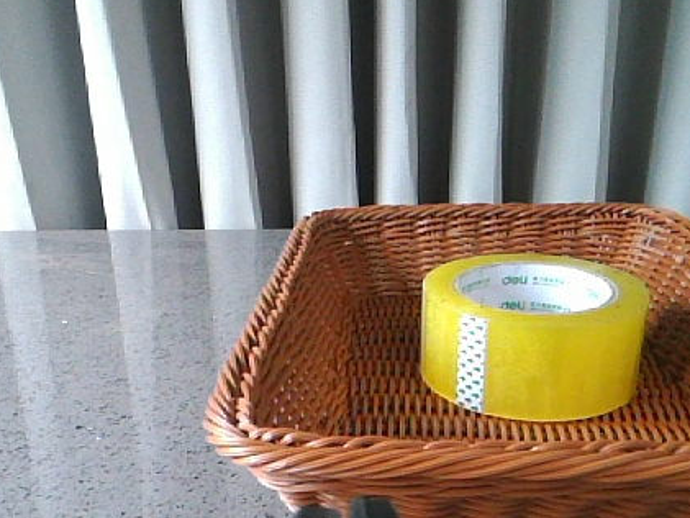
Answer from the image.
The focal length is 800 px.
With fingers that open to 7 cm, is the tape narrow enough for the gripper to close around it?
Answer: no
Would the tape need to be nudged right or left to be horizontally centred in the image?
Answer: left
